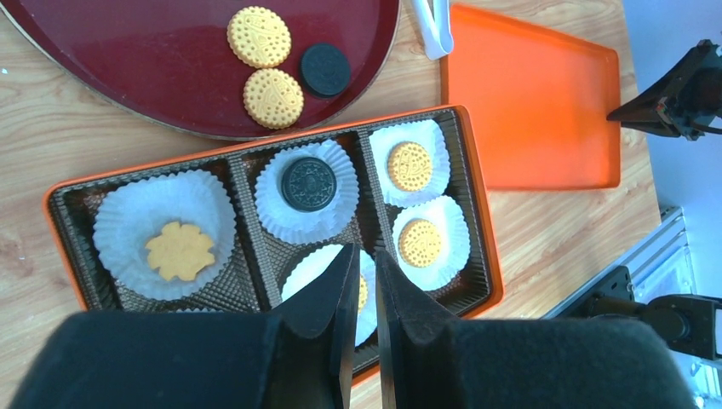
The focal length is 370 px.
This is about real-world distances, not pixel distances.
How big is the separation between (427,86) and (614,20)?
0.38m

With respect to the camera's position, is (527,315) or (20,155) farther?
(527,315)

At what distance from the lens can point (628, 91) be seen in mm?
571

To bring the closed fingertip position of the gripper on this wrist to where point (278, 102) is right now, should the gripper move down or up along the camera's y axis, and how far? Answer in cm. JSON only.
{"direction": "up", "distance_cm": 10.4}

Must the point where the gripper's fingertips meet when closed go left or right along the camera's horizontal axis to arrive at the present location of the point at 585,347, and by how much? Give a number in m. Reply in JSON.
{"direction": "right", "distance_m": 0.020}

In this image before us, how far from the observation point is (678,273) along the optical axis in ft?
2.13

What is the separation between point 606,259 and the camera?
0.55m

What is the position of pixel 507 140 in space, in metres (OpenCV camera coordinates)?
(0.169, -0.082, 0.443)

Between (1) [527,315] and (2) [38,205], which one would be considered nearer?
(2) [38,205]

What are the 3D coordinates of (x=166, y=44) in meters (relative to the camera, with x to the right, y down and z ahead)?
(-0.149, -0.121, 0.269)

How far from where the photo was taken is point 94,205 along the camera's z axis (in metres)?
0.23

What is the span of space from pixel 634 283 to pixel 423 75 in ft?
1.61

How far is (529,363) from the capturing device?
3.1cm

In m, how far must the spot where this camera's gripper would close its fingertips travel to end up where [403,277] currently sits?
0.04

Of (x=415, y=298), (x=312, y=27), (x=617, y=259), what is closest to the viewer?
(x=415, y=298)

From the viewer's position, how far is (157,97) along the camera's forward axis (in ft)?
0.88

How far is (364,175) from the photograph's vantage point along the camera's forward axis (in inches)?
12.62

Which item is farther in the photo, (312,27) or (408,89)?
(408,89)

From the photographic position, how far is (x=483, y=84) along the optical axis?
0.42 meters

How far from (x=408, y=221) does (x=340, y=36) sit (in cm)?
18.4

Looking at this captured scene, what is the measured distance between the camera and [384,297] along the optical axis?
10.2 cm

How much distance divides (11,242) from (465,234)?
35.5cm

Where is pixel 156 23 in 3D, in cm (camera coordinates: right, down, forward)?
(-15.5, -13.5, 26.6)

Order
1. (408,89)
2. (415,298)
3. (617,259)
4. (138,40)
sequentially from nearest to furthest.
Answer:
(415,298), (138,40), (408,89), (617,259)

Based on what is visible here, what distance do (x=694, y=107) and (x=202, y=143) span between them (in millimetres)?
558

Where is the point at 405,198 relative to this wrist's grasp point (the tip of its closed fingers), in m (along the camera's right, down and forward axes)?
(0.038, -0.028, 0.209)

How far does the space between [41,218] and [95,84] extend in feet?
0.31
